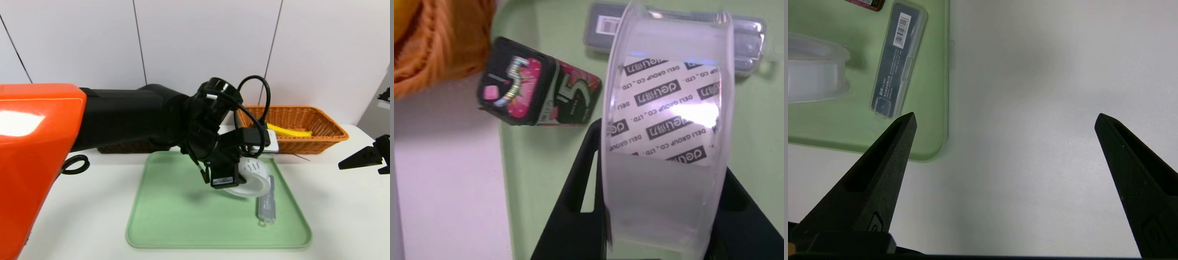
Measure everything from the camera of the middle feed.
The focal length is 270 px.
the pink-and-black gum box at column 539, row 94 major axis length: 0.081m
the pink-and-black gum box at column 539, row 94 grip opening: 0.042m
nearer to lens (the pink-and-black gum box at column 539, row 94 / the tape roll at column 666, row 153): The tape roll
